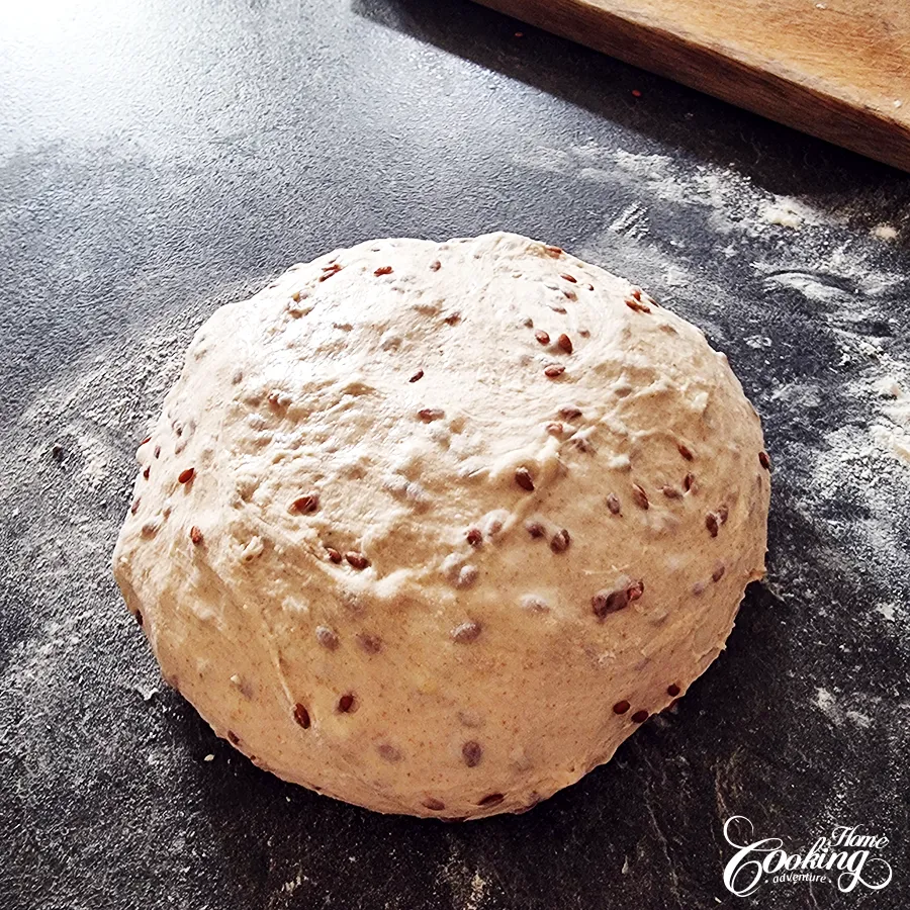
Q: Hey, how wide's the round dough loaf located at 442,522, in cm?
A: 15.5 cm
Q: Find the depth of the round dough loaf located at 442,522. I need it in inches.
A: 12.9 in
